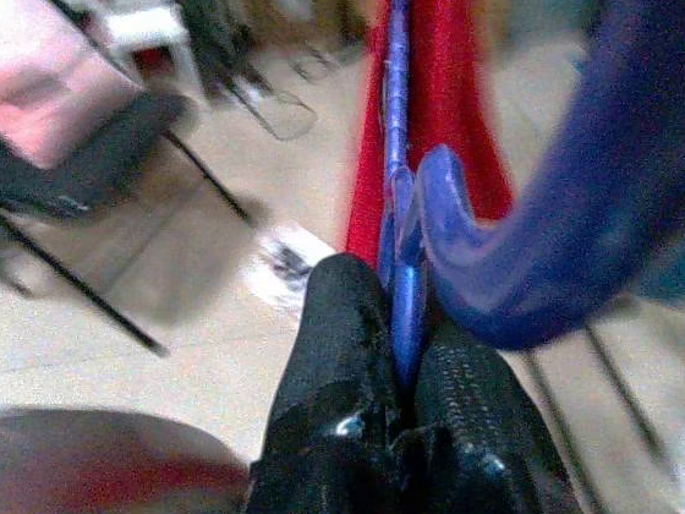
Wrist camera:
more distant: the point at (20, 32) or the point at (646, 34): point at (20, 32)
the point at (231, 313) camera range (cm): 108.4
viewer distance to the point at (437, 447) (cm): 6.0
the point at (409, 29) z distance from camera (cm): 13.0
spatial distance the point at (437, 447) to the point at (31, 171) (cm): 103.1
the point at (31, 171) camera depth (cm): 89.8
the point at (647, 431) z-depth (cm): 87.2
